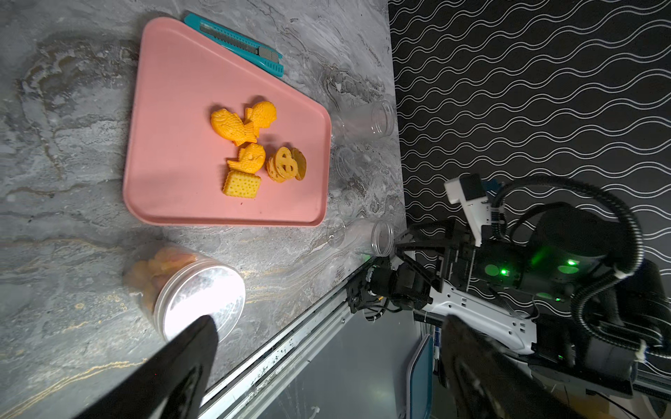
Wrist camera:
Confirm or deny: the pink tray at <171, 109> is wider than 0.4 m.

No

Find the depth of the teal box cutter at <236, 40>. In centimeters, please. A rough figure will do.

Roughly 32 cm

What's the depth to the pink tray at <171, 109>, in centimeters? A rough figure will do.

Roughly 27 cm

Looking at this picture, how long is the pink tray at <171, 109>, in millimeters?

Roughly 310 mm

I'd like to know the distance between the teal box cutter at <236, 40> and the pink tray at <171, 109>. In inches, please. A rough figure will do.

Roughly 5 in

